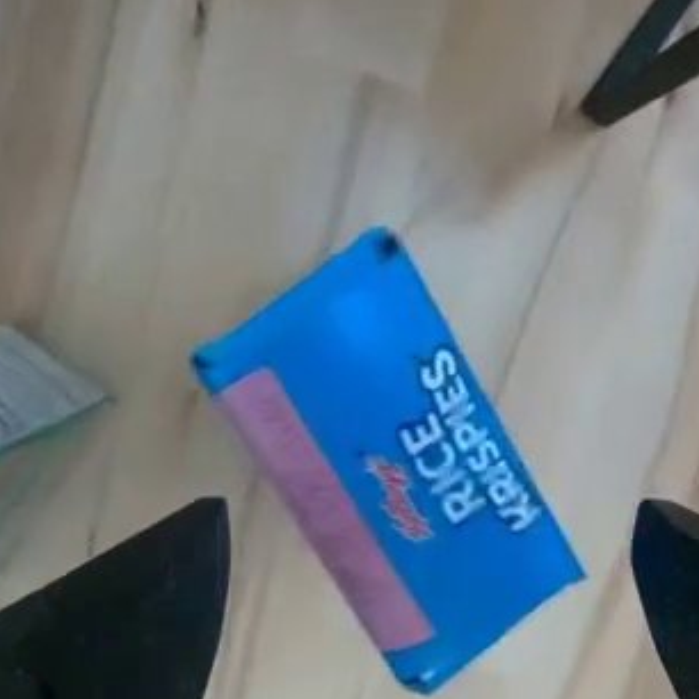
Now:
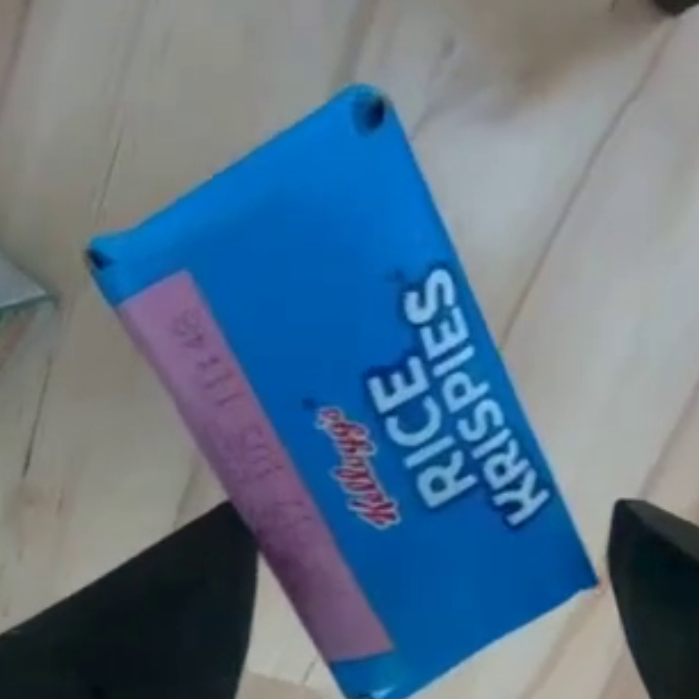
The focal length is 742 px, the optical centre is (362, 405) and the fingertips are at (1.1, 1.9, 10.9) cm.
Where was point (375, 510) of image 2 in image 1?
[413, 529]
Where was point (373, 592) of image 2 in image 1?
[417, 592]
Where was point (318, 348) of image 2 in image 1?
[363, 412]
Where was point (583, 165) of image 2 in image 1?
[545, 253]
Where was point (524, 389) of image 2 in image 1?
[515, 432]
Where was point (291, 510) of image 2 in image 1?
[351, 534]
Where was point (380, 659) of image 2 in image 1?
[425, 645]
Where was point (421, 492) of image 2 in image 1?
[446, 512]
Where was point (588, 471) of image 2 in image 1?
[583, 493]
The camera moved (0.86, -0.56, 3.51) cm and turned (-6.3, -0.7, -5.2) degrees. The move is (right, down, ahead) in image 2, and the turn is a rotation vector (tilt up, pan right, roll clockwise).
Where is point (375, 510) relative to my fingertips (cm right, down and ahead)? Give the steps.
Match in image 1: (413, 529)
Lens distortion: small
Corrected for the turn = (413, 529) rotated by (6.3, 0.7, 5.2) degrees = (414, 451)
Disparity in y = 451 - 510 = -59 px
Pixels from centre = 451 - 405 = 46 px
Depth = (focal length · move down - pixels from centre · move ahead) / disparity = (742 · (-0.56) - 46 · 3.51) / (-59) = (-415.52 - 161.46) / (-59) = -576.98 / (-59) = 9.8 cm
Right of the camera = (x - centre x) · depth / focal length = (375 - 362) · 9.8 / 742 = 0.2 cm
Down from the camera = (y - centre y) · depth / focal length = (510 - 405) · 9.8 / 742 = 1.4 cm
Offset = (right, down, depth) - fingertips = (0.2, 1.4, 9.8) - (1.1, 1.9, 10.9) = (-0.9, -0.5, -1.1) cm
Between the fingers? yes
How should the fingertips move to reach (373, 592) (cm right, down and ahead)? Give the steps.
Match in image 1: (417, 592)
Lens distortion: small
Corrected for the turn = (417, 592) rotated by (6.3, 0.7, 5.2) degrees = (412, 512)
Disparity in y = 512 - 592 = -80 px
Pixels from centre = 512 - 405 = 107 px
Depth = (focal length · move down - pixels from centre · move ahead) / disparity = (742 · (-0.56) - 107 · 3.51) / (-80) = (-415.52 - 375.57) / (-80) = -791.09 / (-80) = 9.9 cm
Right of the camera = (x - centre x) · depth / focal length = (373 - 362) · 9.9 / 742 = 0.1 cm
Down from the camera = (y - centre y) · depth / focal length = (592 - 405) · 9.9 / 742 = 2.5 cm
Offset = (right, down, depth) - fingertips = (0.1, 2.5, 9.9) - (1.1, 1.9, 10.9) = (-1.0, 0.6, -1.0) cm
Between the fingers? yes
